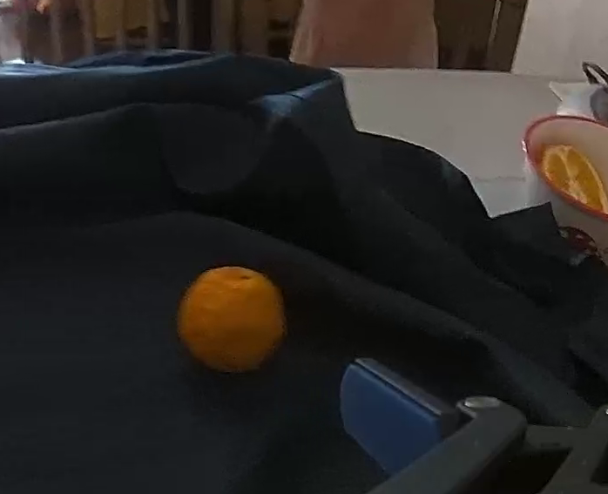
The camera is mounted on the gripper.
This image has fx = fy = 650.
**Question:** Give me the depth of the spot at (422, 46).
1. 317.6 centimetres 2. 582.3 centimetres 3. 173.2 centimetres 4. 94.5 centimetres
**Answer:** 4

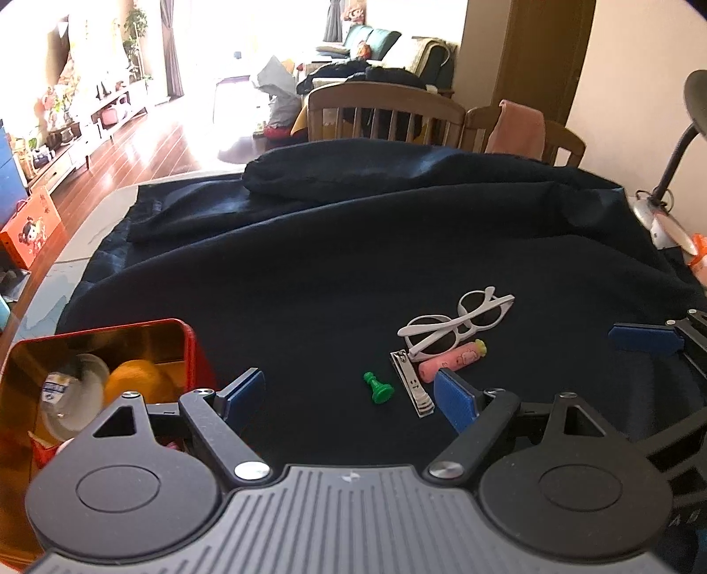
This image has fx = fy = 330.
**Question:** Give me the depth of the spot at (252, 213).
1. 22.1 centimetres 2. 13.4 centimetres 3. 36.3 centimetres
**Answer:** 3

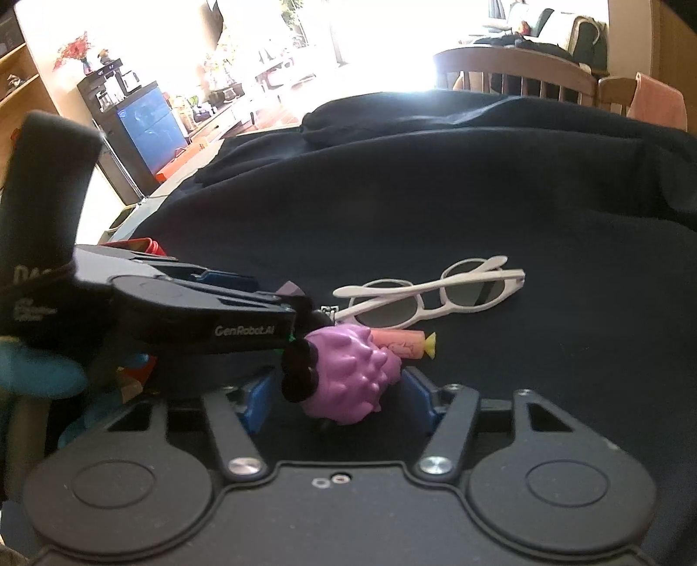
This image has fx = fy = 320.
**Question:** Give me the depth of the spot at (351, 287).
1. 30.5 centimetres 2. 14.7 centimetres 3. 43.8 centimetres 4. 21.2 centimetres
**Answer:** 4

